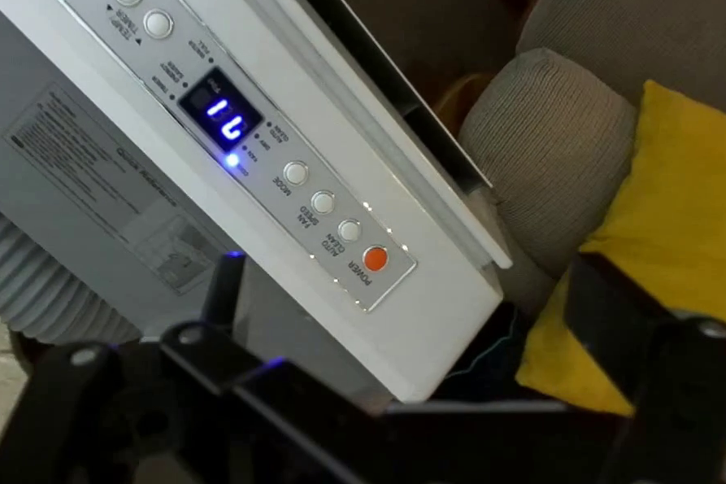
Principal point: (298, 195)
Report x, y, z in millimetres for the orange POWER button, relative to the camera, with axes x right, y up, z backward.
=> (50, -38, -379)
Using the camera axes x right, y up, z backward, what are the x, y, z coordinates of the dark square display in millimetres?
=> (-48, 54, -340)
